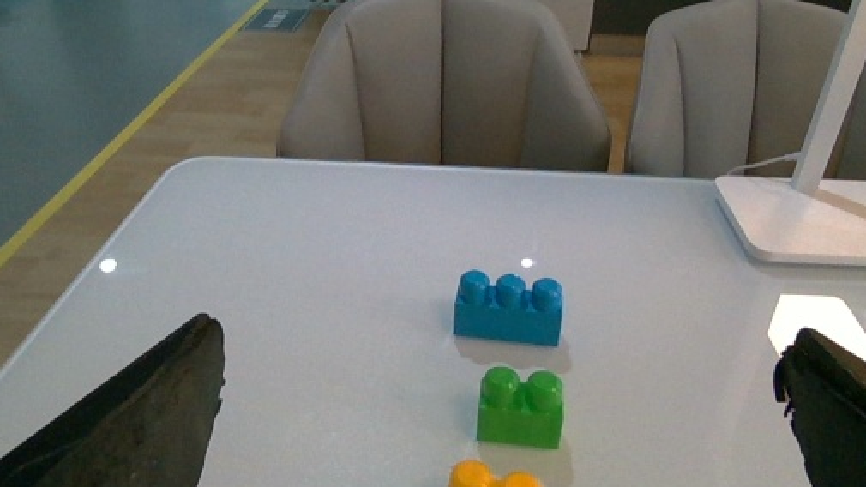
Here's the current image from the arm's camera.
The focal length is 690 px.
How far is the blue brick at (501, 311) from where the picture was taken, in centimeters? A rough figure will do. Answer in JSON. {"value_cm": 60}
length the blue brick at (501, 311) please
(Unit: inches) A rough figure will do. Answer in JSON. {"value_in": 4}
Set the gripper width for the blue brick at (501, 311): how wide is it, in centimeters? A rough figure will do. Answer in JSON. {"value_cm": 6}
